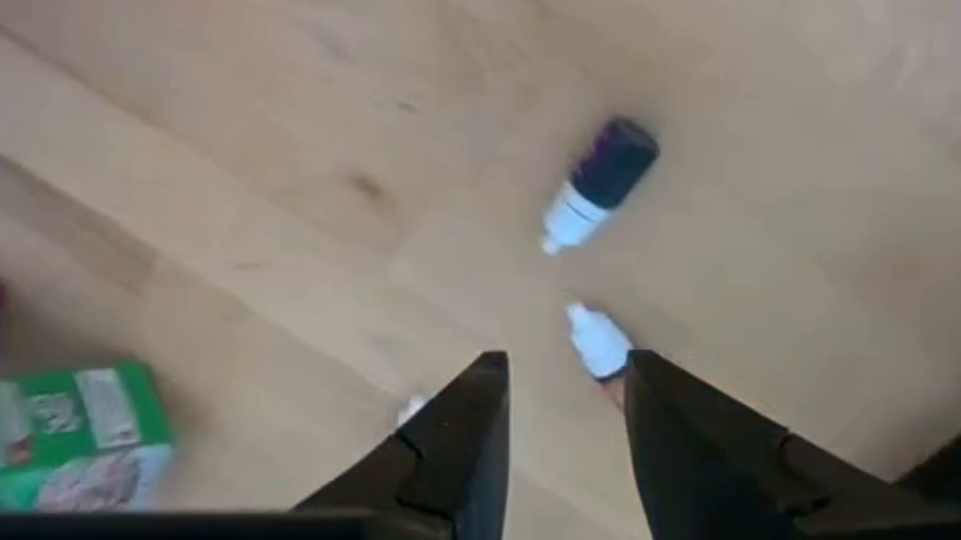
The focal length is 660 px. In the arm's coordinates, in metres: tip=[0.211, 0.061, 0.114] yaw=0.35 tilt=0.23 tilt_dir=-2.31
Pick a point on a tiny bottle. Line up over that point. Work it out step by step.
Tiny bottle: at (598, 176)
Spot straight below the gripper: (604, 183)
Error right in the image ≈ -0.002 m
Error up in the image ≈ 0.001 m
Image right, in the arm's axes = (cos(yaw), sin(yaw)) = (cos(0.35), sin(0.35)) = (0.939, 0.343)
Image up, in the arm's axes = (-sin(yaw), cos(yaw)) = (-0.343, 0.939)
Move = error right × image right + error up × image up = -0.002 × (0.939, 0.343) + 0.001 × (-0.343, 0.939) = (-0.002, 0.000) m
Target = tip + move = (0.211, 0.061) + (-0.002, 0.000) = (0.209, 0.061) m
Distance to move = √((-0.002)² + 0.000²) = 0.002 m
Lined up to begin with (within 0.02 m)? 0.002 < 0.02, so yes
